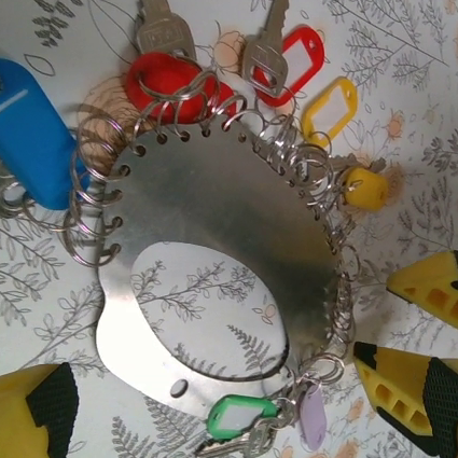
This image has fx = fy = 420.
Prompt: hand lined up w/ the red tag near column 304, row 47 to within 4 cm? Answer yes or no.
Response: no

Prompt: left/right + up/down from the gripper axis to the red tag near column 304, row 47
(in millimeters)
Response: Shift 28 mm right and 62 mm up.

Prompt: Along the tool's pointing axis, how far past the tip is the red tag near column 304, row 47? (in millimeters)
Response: That'd be 149 mm.

